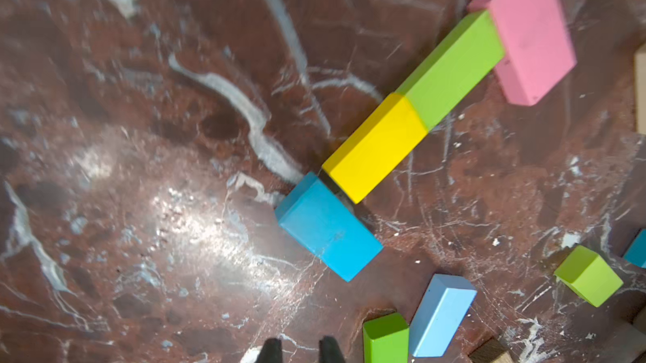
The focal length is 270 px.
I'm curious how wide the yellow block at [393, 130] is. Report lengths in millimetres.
27
